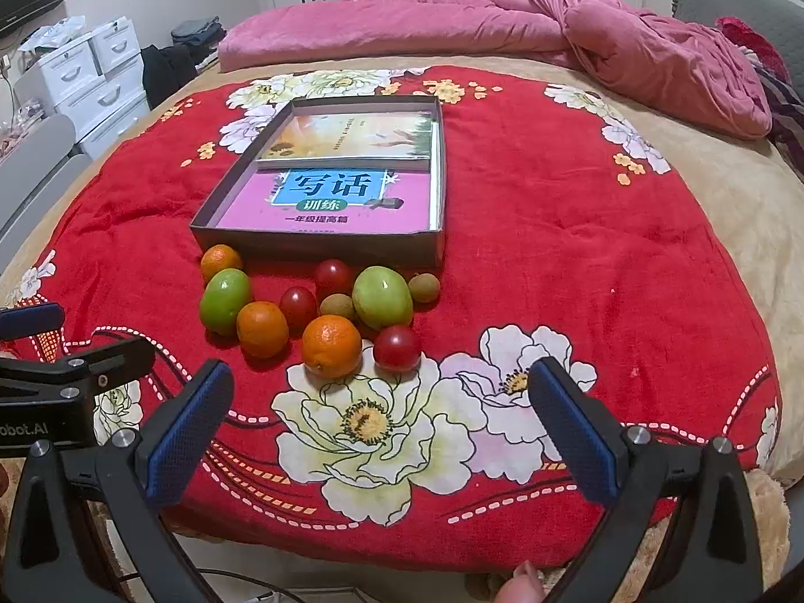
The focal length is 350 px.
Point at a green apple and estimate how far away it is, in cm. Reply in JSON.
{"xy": [381, 297], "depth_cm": 23.7}
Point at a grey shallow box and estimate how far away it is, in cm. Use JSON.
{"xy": [422, 248], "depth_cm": 26.6}
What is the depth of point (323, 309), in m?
0.253
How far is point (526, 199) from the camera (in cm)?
32.4
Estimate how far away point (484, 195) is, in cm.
33.1
